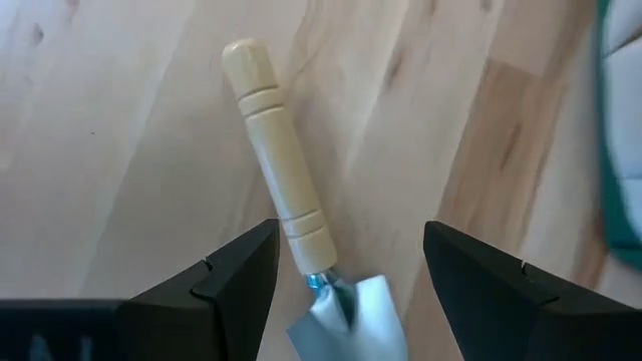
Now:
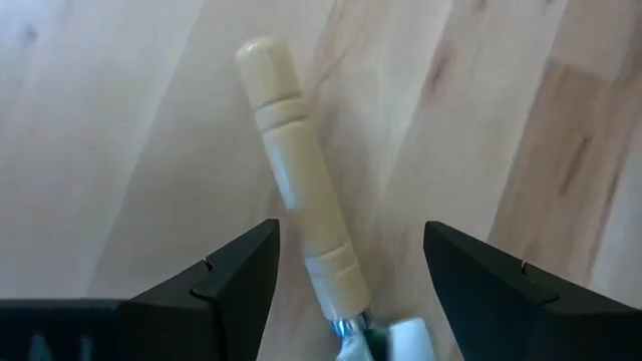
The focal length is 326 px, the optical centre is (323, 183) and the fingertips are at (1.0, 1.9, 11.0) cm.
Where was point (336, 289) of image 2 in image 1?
[308, 248]
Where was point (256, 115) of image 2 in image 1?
[239, 103]
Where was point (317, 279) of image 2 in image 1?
[292, 238]
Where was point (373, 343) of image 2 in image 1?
[343, 298]
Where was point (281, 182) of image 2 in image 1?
[262, 159]
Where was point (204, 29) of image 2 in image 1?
[194, 29]
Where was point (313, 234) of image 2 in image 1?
[289, 202]
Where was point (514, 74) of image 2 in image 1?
[459, 71]
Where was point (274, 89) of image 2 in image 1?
[255, 81]
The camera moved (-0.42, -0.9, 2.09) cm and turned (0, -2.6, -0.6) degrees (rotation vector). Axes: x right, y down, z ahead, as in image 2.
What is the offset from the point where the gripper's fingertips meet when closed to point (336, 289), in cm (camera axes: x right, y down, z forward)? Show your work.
Same point in image 1: (308, 248)
Lens distortion: small
With the camera's turn undone = (308, 248) rotated by (0, 2.6, 0.6) degrees = (322, 248)
Shift in y = 248 - 289 = -41 px
Pixels from centre = 248 - 183 = 65 px
Depth = (focal length · move down - pixels from centre · move ahead) / shift = (326 · (-0.9) - 65 · 2.09) / (-41) = (-293.4 - 135.85) / (-41) = -429.25 / (-41) = 10.5 cm
Right of the camera = (x - centre x) · depth / focal length = (336 - 323) · 10.5 / 326 = 0.4 cm
Down from the camera = (y - centre y) · depth / focal length = (289 - 183) · 10.5 / 326 = 3.4 cm
Offset = (right, down, depth) - fingertips = (0.4, 3.4, 10.5) - (1.0, 1.9, 11.0) = (-0.6, 1.5, -0.5) cm
Would the fingertips close on that exact spot? maybe
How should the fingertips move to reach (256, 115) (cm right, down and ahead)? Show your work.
Same point in image 1: (239, 103)
Lens distortion: small
With the camera's turn undone = (239, 103) rotated by (0, 2.6, 0.6) degrees = (255, 103)
Shift in y = 103 - 115 = -12 px
Pixels from centre = 103 - 183 = -80 px
Depth = (focal length · move down - pixels from centre · move ahead) / shift = (326 · (-0.9) - (-80) · 2.09) / (-12) = (-293.4 - (-167.2)) / (-12) = -126.2 / (-12) = 10.5 cm
Right of the camera = (x - centre x) · depth / focal length = (256 - 323) · 10.5 / 326 = -2.2 cm
Down from the camera = (y - centre y) · depth / focal length = (115 - 183) · 10.5 / 326 = -2.2 cm
Offset = (right, down, depth) - fingertips = (-2.2, -2.2, 10.5) - (1.0, 1.9, 11.0) = (-3.2, -4.1, -0.5) cm
Would the fingertips close on that exact spot? no
